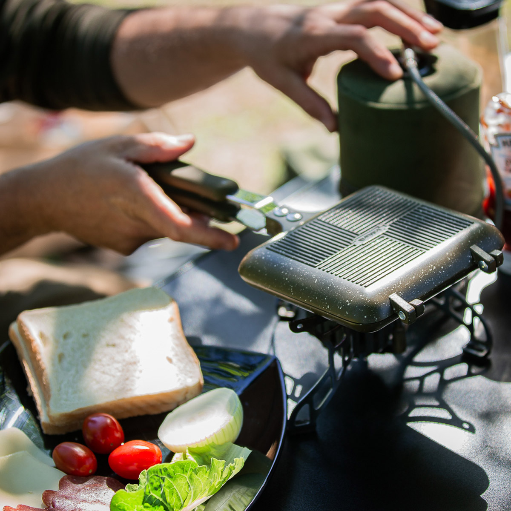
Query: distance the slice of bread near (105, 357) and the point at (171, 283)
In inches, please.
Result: 5.3
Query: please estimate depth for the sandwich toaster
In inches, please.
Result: 23.7
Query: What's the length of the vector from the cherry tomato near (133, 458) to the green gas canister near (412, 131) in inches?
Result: 12.7
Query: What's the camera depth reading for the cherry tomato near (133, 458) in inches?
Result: 23.2
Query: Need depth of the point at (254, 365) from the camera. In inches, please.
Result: 25.6
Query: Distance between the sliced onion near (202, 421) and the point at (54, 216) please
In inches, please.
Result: 12.5
